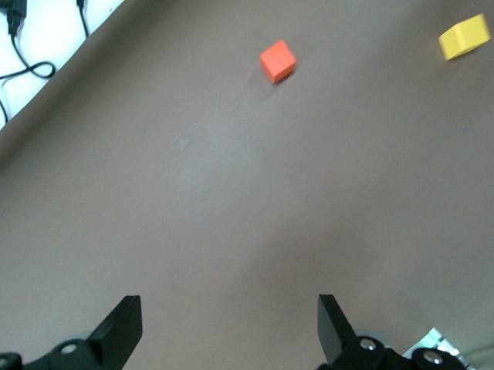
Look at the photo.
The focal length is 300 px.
Before the grasp: does the orange cube @ (279, 61) fit within a 1.2 inches grip aperture?
[1] Yes
[2] No
[2]
How far back from the lens is the orange cube @ (279, 61)?
[1] 2.7 inches
[2] 10.8 inches
[3] 5.4 inches
[4] 21.7 inches
[4]
